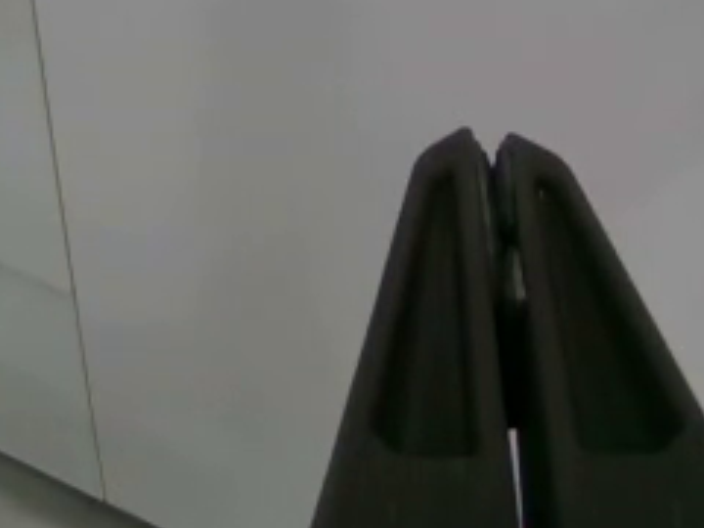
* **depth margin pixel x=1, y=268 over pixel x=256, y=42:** 20.0 cm
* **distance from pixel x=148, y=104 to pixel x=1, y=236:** 18.2 cm
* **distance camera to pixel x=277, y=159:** 48.2 cm
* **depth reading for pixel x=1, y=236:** 62.7 cm
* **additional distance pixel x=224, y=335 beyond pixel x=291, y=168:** 9.7 cm
